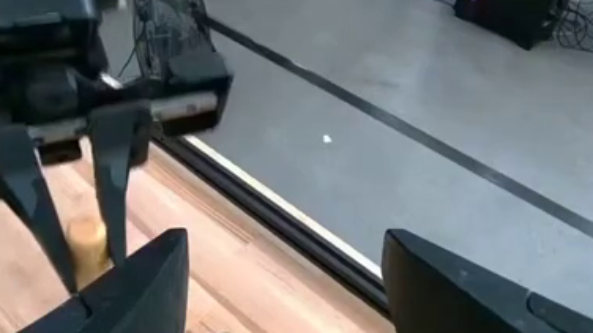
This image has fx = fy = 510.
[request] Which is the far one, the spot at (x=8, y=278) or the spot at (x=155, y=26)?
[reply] The spot at (x=155, y=26)
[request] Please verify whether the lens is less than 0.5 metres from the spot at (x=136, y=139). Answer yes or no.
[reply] Yes
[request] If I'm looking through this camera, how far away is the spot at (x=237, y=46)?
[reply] About 2.44 metres
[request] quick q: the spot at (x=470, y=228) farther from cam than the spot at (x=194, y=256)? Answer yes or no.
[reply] Yes
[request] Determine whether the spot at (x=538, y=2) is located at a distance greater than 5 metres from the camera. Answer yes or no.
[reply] No
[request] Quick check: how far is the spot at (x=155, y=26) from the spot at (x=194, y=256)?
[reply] About 1.34 metres
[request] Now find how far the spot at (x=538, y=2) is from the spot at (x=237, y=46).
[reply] About 1.47 metres
